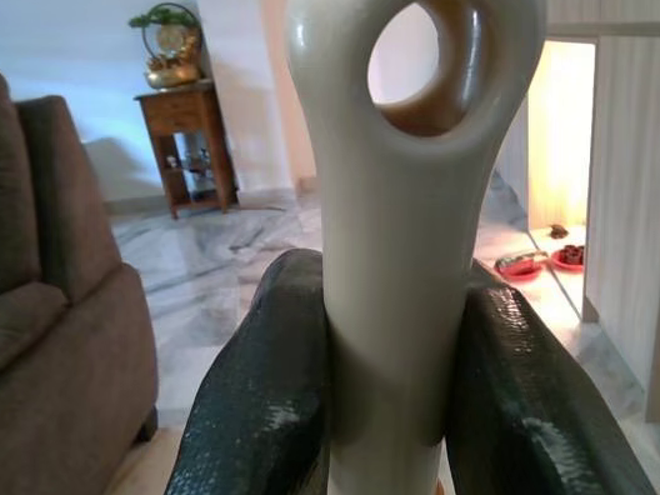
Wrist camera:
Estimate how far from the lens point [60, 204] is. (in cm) 94.8
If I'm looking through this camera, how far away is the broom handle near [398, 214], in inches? 2.4
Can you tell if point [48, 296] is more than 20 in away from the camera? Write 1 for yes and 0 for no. 1
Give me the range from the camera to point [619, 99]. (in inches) 41.5
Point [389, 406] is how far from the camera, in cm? 7.4
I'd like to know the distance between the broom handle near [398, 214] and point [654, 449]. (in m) 1.216
